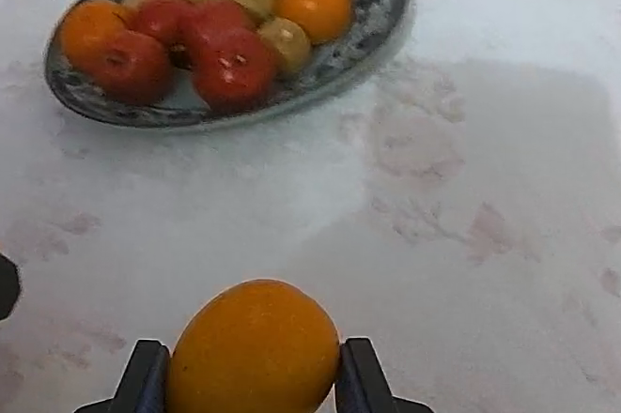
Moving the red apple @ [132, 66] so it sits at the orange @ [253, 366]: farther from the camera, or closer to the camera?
Closer.

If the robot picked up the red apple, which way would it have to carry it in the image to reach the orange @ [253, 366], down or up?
Down.

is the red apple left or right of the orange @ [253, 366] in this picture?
Left.

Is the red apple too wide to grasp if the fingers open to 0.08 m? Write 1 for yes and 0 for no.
0

